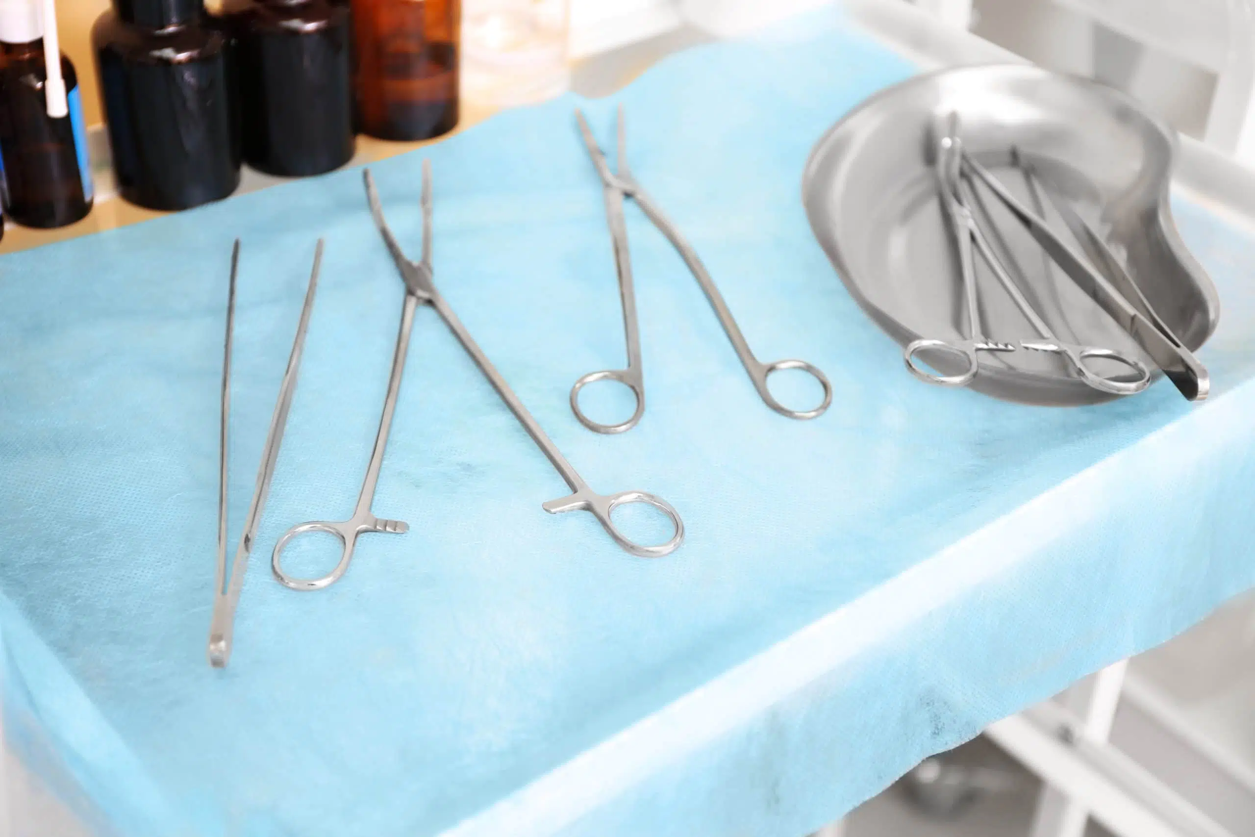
[request] Estimate how far from the lens the scissors-style forceps near (x=514, y=405) is. Report lengths in centimeters.
[reply] 84.5cm.
[request] Seen from the camera, which is farther off, the ring handle near (x=609, y=525) or point (x=738, y=109)?
[reply] Point (x=738, y=109).
[request] How far away from the viewer does the surgical instrument near (x=265, y=468) sit, in centimeters?
[reply] 80.1cm.
[request] So how far is the ring handle near (x=609, y=525) from the surgical instrument near (x=265, y=468), in centimeters?
[reply] 13.9cm.
[request] Checking: how far is point (x=47, y=643) from my camera right now, in centimeters?
[reply] 74.2cm.
[request] please estimate depth for point (x=974, y=151)
Report lengths in centimeters.
[reply] 102.6cm.
[request] How far does point (x=57, y=574) lie from the point of view of this shot, in centimeters?
[reply] 76.9cm.
[request] Next, the distance between point (x=974, y=151) and the scissors-style forceps near (x=514, y=405). Report lengths in centimeters.
[reply] 31.6cm.
